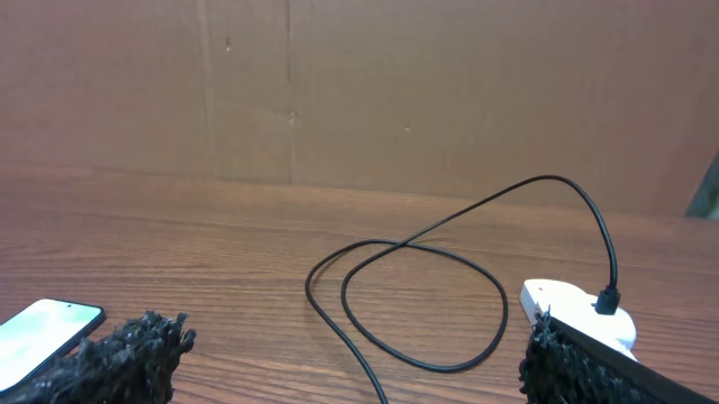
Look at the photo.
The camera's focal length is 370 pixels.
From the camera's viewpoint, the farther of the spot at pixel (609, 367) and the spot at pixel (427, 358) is the spot at pixel (427, 358).
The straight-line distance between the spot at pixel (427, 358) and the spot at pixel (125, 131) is 640 mm.
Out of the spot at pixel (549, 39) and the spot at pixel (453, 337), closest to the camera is the spot at pixel (453, 337).
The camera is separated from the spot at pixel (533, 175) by 601 mm.
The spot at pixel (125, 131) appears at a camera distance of 652 mm.
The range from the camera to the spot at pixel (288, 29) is 555 mm.
